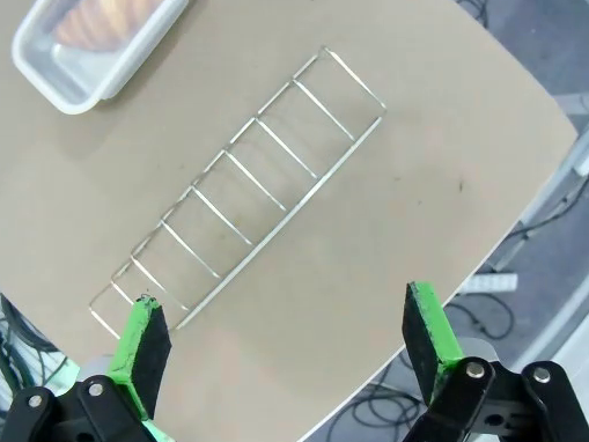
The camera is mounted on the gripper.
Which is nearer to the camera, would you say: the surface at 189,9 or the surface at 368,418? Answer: The surface at 189,9
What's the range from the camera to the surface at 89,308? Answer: 0.451 m
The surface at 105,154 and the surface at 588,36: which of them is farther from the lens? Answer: The surface at 588,36
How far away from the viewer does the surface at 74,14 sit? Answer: 0.405 m
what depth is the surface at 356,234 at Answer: 0.416 m
